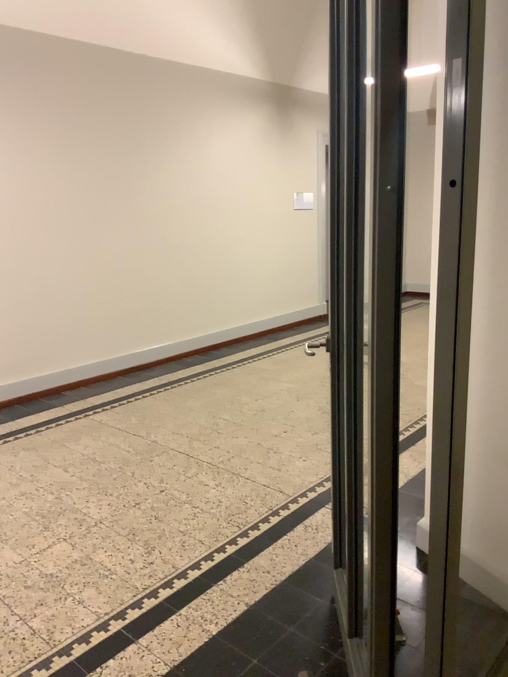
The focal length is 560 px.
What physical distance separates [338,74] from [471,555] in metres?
1.34

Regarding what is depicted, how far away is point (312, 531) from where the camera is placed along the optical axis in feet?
8.88

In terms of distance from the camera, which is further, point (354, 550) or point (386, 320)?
point (354, 550)

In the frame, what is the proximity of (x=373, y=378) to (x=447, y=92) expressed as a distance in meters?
0.61

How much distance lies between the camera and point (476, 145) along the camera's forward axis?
3.56 feet

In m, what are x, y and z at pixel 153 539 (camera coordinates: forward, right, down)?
(2.69, -0.47, 1.00)

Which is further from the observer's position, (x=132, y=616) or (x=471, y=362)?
(x=132, y=616)

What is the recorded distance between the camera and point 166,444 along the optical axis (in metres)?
3.80

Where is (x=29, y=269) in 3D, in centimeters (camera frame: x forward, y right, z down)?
(470, -187, -51)

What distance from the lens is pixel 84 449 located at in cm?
374

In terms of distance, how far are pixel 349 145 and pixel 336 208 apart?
25 cm

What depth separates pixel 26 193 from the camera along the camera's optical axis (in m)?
4.62

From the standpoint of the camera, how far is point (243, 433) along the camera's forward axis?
3.95m

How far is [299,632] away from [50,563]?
118cm

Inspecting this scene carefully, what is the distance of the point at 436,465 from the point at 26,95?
182 inches

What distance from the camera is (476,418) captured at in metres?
1.25

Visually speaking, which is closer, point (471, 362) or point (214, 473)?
point (471, 362)

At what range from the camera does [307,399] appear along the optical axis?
4.61 metres

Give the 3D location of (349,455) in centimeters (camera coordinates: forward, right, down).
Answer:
(211, 36, 46)

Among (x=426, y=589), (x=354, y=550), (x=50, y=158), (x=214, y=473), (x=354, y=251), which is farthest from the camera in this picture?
(x=50, y=158)

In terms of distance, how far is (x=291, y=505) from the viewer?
298 cm

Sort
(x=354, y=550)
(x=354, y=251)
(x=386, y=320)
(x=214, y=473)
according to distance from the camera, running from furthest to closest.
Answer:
(x=214, y=473) > (x=354, y=550) > (x=354, y=251) > (x=386, y=320)

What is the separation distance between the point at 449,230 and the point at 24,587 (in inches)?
87.8
